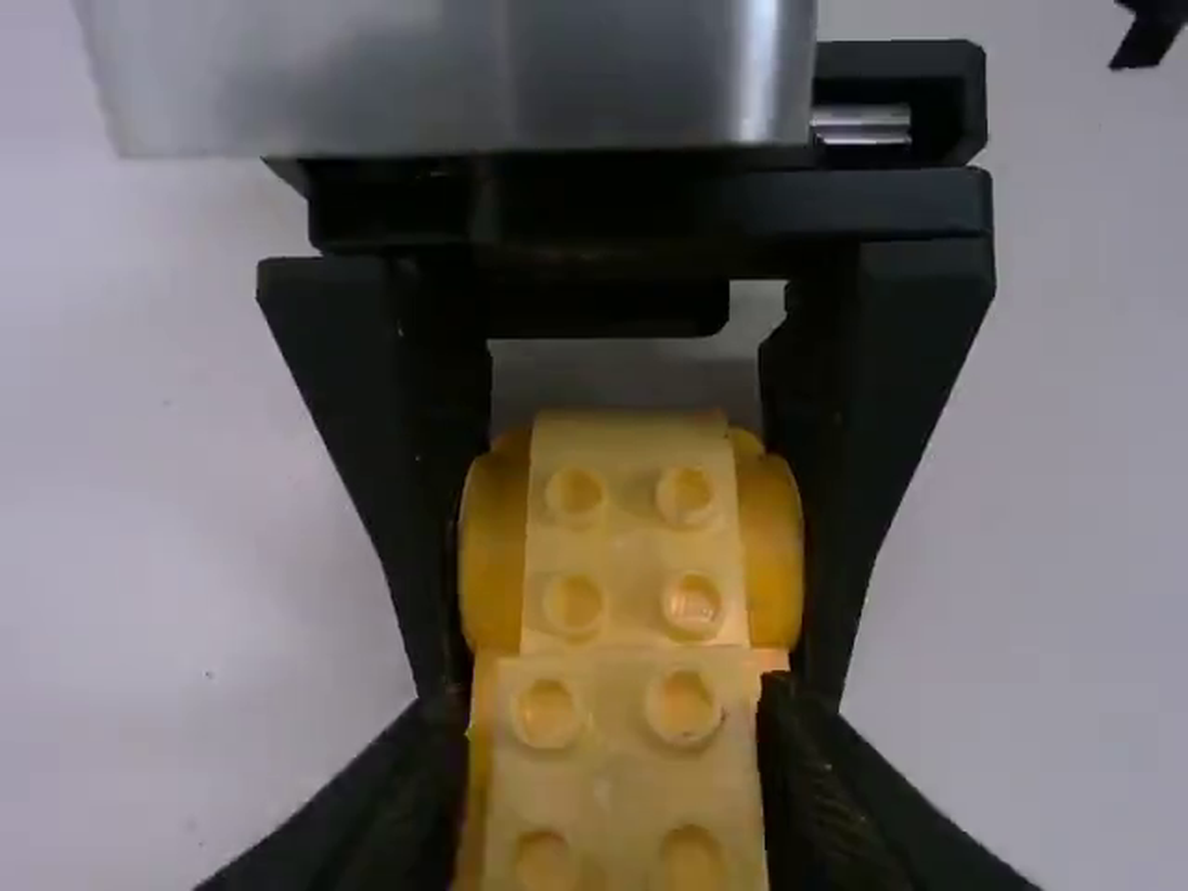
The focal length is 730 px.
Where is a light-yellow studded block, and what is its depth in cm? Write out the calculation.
Position in the image: (624, 778)
Edges: (494, 768), (756, 768)
Apparent size = 756 - 494 = 262 px
True size ≈ 3.0 cm
Distance from the camera = focal length · true size / apparent size = 730 · 3.0 / 262 = 8.4 cm
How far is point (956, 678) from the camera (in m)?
0.14
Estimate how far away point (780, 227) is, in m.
0.10
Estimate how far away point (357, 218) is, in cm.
9.8
